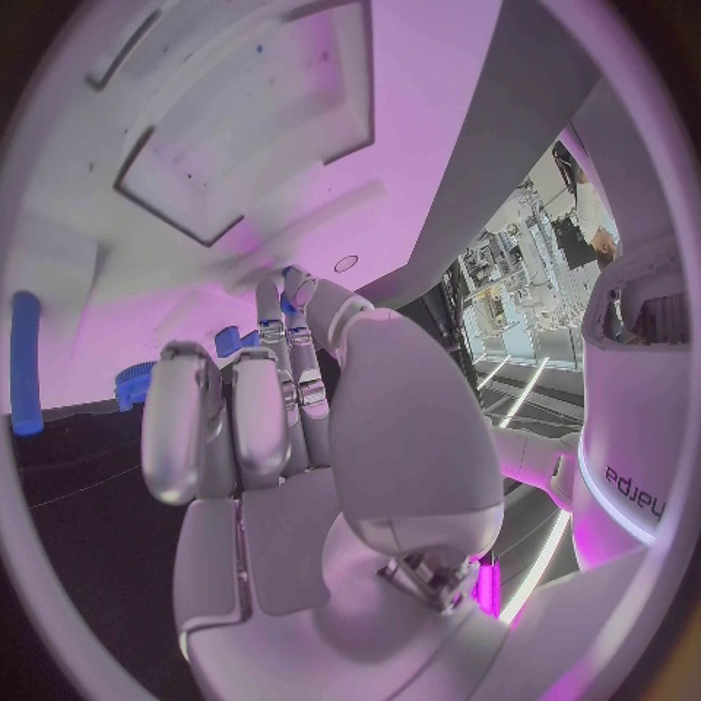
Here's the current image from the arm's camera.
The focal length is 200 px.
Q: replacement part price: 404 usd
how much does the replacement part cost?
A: 404 usd
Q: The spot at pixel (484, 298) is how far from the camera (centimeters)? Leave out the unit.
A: 277.4
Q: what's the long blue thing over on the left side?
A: it's a smooth blue rod or peg with a rounded end.
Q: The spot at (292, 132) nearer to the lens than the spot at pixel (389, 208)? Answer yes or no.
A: yes
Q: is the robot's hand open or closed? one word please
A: closed
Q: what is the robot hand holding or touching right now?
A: a small blue piece at its fingertips
